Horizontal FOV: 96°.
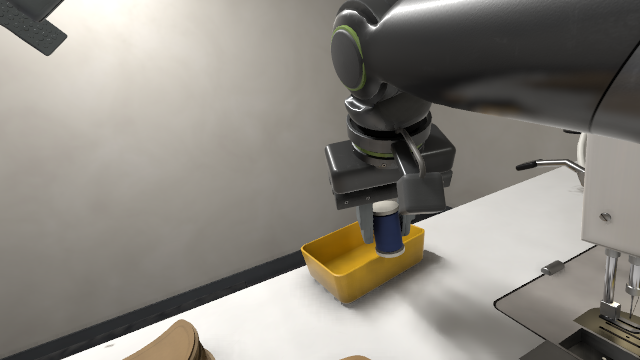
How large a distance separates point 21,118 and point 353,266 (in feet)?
5.444

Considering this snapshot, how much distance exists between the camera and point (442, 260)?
0.427 meters

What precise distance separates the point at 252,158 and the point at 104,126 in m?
0.723

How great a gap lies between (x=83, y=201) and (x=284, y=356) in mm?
1583

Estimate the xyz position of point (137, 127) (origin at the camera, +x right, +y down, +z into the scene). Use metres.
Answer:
(-0.915, -0.263, 1.454)

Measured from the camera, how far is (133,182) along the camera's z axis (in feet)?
4.891

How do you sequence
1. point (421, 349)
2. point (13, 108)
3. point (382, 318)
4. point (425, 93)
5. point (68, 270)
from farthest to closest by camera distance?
point (68, 270)
point (13, 108)
point (382, 318)
point (421, 349)
point (425, 93)

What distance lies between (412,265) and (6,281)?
1906mm

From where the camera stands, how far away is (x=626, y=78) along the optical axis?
0.253ft

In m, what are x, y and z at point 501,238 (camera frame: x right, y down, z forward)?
(0.284, 0.092, 0.454)

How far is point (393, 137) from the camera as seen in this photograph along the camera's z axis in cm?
22.8

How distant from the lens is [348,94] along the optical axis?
6.063ft

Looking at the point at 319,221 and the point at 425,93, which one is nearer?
the point at 425,93

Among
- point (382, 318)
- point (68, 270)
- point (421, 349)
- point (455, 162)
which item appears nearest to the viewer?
point (421, 349)

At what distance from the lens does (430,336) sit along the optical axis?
12.01 inches

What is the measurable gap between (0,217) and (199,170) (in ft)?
2.842

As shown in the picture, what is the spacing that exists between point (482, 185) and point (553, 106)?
195.9cm

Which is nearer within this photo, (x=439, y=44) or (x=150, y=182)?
(x=439, y=44)

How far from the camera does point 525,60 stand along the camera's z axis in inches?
3.84

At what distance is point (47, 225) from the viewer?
4.558 ft

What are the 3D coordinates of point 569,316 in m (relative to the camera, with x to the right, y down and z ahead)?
(0.256, 0.140, 0.297)

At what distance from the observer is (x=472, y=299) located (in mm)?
344

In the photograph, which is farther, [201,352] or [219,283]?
[219,283]
